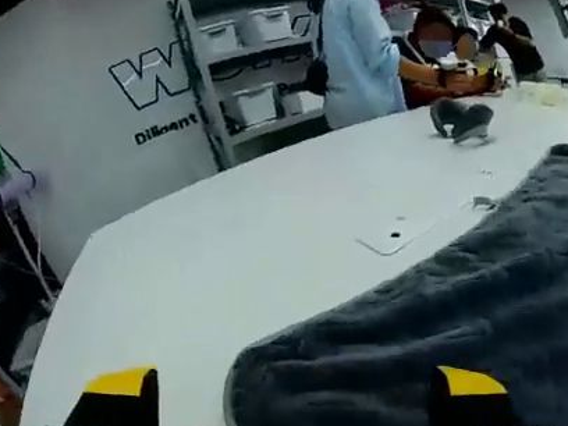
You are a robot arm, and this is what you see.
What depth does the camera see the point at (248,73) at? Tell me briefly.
230.7 cm.

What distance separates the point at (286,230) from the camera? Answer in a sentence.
The depth is 38.9 cm.

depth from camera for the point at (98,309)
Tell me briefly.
Approximately 33.9 cm.

